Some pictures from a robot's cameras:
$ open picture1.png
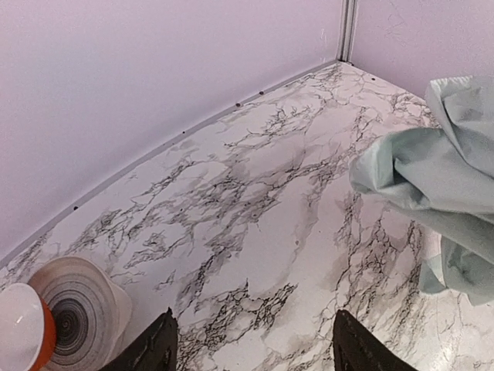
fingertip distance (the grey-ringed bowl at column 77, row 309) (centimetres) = 30
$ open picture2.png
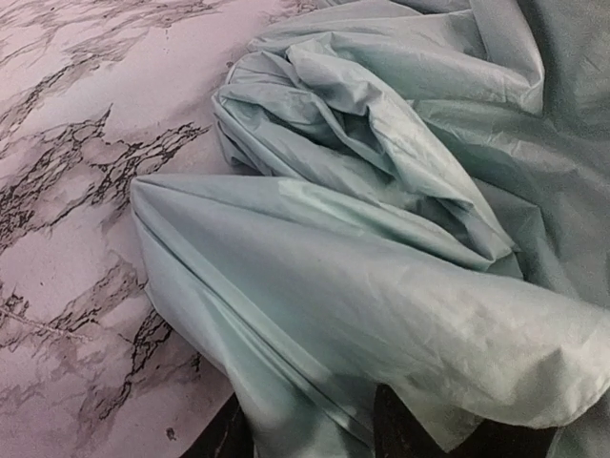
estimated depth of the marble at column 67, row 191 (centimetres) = 12
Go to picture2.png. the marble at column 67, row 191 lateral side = left
